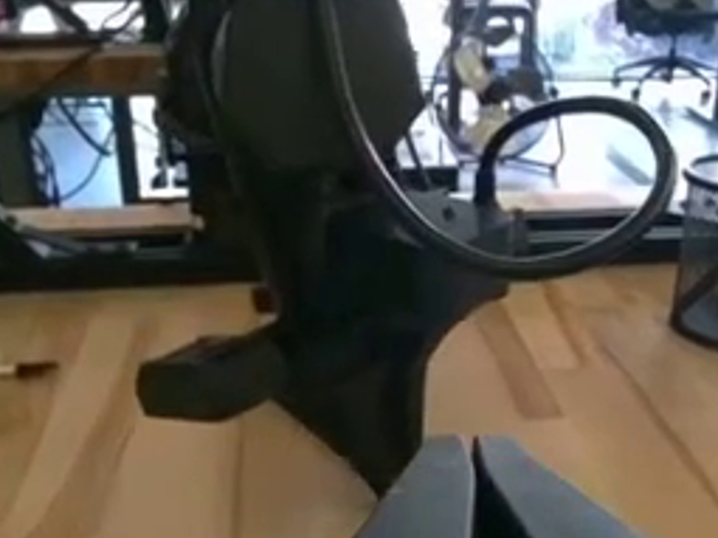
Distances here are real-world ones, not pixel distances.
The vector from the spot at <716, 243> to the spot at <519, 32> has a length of 360.8 centimeters.
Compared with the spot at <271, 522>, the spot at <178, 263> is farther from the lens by 24.4 centimeters.
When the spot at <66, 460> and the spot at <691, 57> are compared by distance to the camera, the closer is the spot at <66, 460>.
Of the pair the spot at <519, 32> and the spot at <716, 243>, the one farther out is the spot at <519, 32>.
